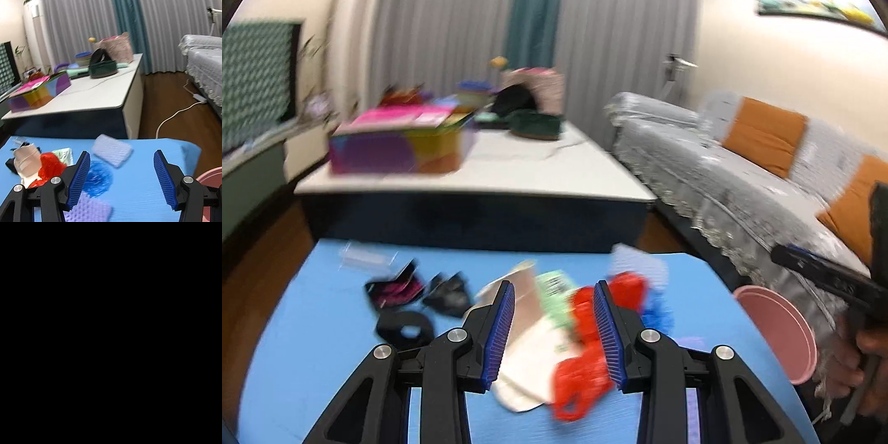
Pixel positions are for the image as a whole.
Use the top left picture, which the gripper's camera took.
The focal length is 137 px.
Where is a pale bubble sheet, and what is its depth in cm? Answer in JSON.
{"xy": [111, 150], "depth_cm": 30.6}
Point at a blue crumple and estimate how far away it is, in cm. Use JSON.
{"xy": [98, 179], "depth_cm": 26.1}
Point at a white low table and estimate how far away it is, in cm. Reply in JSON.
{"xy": [99, 95], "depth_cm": 40.0}
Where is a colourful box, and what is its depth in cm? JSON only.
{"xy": [39, 92], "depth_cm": 41.0}
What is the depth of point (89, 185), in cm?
25.1
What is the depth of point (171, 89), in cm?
139.3
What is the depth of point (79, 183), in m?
0.08
